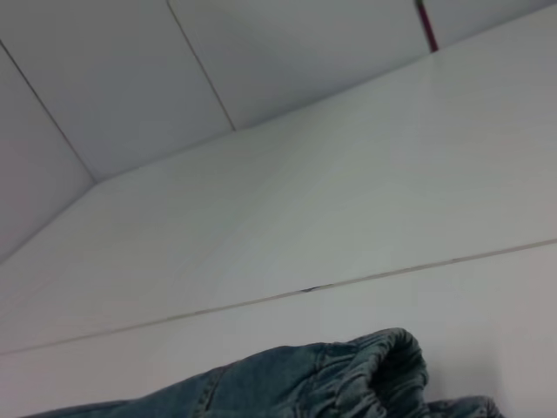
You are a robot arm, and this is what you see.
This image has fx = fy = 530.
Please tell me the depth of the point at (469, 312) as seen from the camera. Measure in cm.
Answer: Depth: 32.3 centimetres.
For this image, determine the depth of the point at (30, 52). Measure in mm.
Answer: Its depth is about 1045 millimetres.
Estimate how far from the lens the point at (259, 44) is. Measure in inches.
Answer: I'd say 36.1 inches.
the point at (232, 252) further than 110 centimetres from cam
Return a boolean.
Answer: false
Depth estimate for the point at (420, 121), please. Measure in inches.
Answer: Approximately 24.7 inches.
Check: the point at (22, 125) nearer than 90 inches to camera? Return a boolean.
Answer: true
